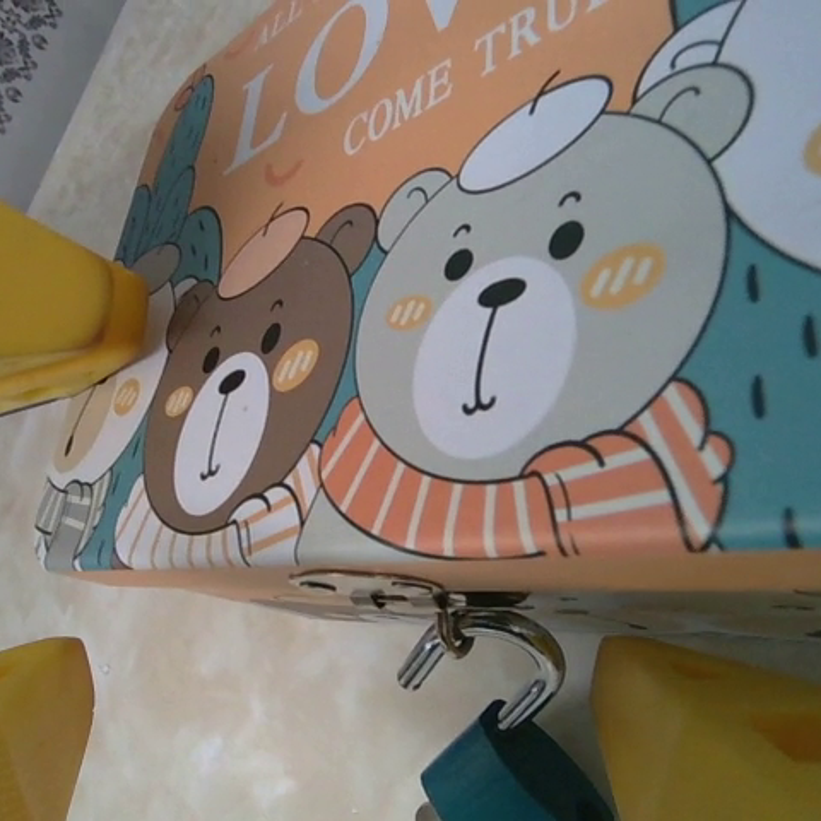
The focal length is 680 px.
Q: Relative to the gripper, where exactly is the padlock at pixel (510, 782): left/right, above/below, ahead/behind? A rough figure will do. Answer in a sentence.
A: Go 26 millimetres to the right, 23 millimetres down and 1 millimetre back.
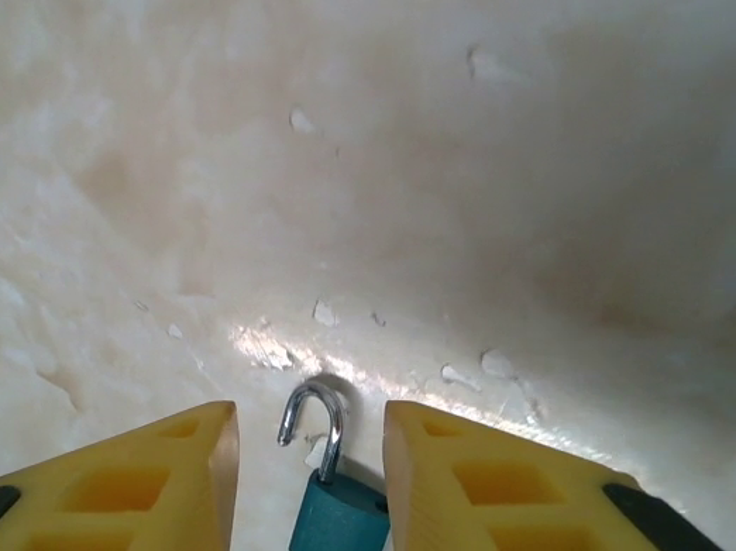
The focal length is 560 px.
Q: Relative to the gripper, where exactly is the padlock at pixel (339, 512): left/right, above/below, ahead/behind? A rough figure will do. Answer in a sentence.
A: Go 8 millimetres to the right, 61 millimetres down and 29 millimetres forward.
